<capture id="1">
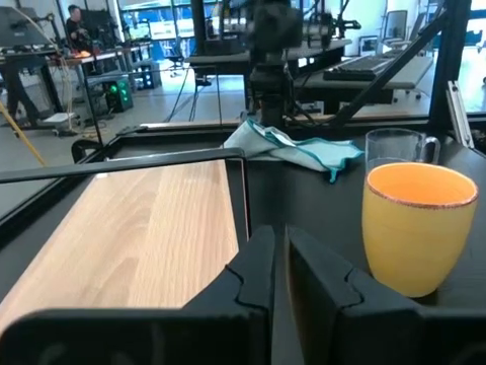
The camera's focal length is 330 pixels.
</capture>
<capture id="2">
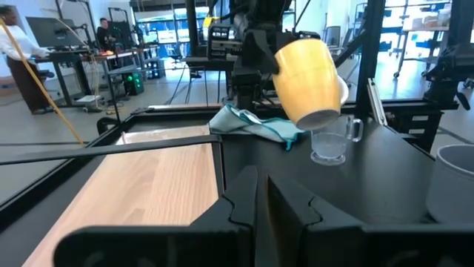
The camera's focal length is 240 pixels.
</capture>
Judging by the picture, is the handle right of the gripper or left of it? right
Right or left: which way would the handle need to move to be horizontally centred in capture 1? left
